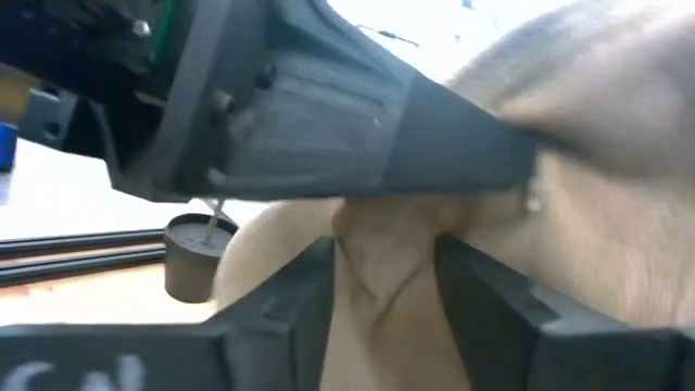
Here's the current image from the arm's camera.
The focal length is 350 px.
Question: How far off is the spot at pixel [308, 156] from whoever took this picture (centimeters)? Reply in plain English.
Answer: I'd say 8.0cm.

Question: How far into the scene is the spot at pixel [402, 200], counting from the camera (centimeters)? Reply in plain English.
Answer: That's 10.1cm.

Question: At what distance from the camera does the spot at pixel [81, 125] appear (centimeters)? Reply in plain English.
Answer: The depth is 8.7cm.

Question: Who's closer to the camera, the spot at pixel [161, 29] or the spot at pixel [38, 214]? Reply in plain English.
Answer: The spot at pixel [161, 29] is in front.

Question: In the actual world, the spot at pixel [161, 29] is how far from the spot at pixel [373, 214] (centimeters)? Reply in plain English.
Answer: Just about 6.7cm.

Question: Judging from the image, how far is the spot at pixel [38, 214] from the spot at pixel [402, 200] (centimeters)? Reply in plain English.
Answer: Roughly 66.5cm in a straight line.

